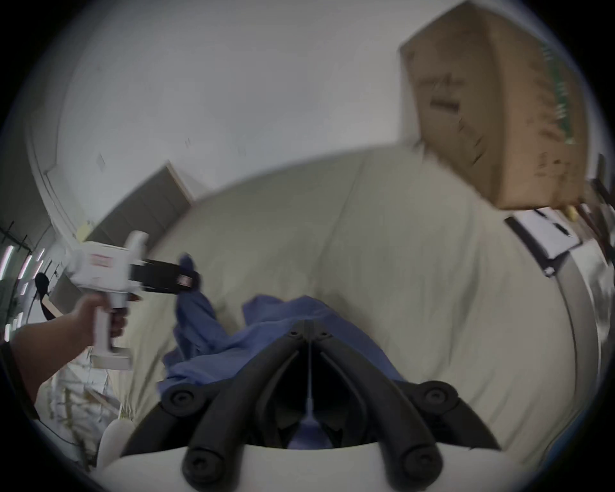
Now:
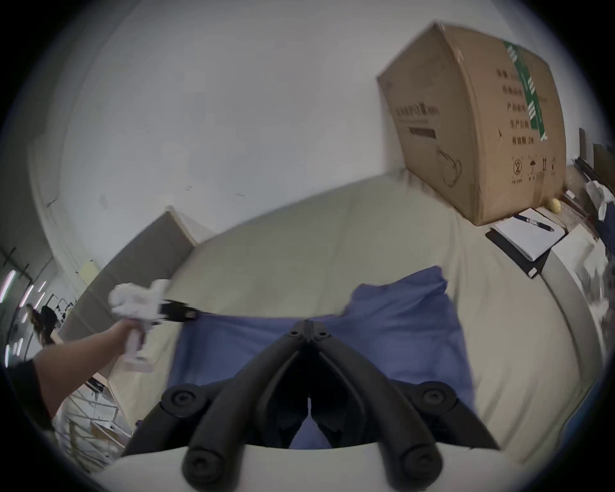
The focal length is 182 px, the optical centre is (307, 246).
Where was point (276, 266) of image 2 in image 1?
[272, 227]
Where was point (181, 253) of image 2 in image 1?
[176, 209]
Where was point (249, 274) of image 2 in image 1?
[243, 233]
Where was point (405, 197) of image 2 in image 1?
[419, 170]
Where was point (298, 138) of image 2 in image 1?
[309, 95]
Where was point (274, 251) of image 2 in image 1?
[271, 211]
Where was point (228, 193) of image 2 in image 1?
[229, 149]
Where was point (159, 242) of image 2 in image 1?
[154, 199]
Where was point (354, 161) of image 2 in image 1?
[368, 126]
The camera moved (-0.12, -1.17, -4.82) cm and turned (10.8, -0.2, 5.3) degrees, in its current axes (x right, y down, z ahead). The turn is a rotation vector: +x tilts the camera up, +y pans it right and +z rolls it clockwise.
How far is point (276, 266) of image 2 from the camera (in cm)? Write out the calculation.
Same point in image 1: (272, 227)
Lens distortion: small
Without the rotation = (272, 227) rotated by (-10.8, 0.2, -5.3) degrees = (273, 265)
Parallax in x = 273 - 276 = -3 px, too small to triangulate
Estimated depth: about 55.4 cm
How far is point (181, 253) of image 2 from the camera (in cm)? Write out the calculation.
Same point in image 1: (176, 209)
Lens distortion: too large to triangulate
Estimated depth: about 110.2 cm
